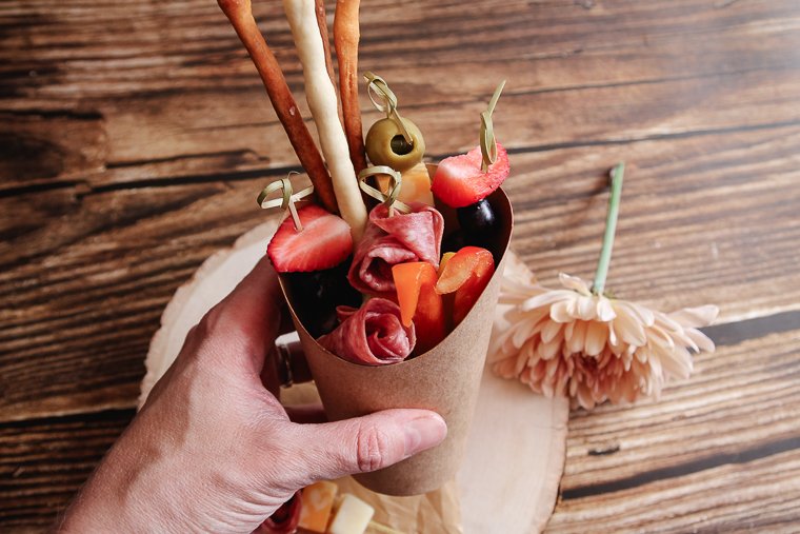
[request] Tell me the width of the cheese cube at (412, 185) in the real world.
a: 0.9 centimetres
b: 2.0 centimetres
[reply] b: 2.0 centimetres
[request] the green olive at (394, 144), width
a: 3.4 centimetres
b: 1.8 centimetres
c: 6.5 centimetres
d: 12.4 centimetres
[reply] b: 1.8 centimetres
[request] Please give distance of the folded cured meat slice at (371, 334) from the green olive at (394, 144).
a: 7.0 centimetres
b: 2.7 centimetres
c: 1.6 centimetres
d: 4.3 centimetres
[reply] a: 7.0 centimetres
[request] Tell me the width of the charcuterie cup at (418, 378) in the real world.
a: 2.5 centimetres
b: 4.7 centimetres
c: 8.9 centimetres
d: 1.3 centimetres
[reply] c: 8.9 centimetres
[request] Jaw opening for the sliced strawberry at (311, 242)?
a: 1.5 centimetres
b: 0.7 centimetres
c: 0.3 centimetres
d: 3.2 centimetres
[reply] d: 3.2 centimetres
